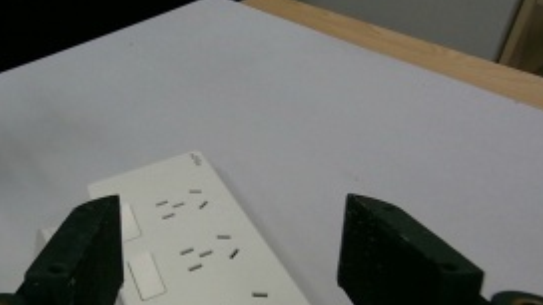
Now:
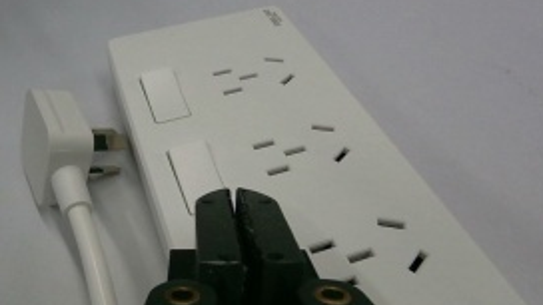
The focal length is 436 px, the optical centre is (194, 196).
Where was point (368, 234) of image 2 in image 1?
[246, 302]
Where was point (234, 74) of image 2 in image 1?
[169, 204]
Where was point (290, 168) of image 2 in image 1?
[202, 265]
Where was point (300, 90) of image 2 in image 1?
[211, 212]
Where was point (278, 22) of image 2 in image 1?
[199, 163]
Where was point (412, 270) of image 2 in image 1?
out of view
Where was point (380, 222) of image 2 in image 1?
[253, 294]
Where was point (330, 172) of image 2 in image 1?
[226, 266]
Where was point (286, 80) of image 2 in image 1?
[202, 205]
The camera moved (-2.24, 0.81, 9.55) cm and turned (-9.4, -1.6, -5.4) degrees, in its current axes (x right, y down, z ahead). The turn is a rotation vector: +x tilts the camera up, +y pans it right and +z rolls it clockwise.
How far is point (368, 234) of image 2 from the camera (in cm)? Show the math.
Same point in image 1: (246, 302)
Lens distortion: small
With the camera's turn undone = (246, 302) rotated by (9.4, 1.6, 5.4) degrees = (250, 234)
Shift in x = 250 - 368 = -118 px
Pixels from centre = 250 - 194 = 56 px
Depth = (focal length * move right - pixels from centre * move ahead) / shift = (436 * (-2.24) - 56 * 9.55) / (-118) = (-976.64 - 534.8) / (-118) = -1511.44 / (-118) = 12.8 cm
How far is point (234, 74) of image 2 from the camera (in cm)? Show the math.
Same point in image 1: (169, 204)
Lens distortion: small
With the camera's turn undone = (169, 204) rotated by (9.4, 1.6, 5.4) degrees = (184, 130)
Shift in y = 130 - 74 = 56 px
Pixels from centre = 130 - 196 = -66 px
Depth = (focal length * move down - pixels from centre * move ahead) / shift = (436 * 0.81 - (-66) * 9.55) / 56 = (353.16 - (-630.3)) / 56 = 983.46 / 56 = 17.6 cm
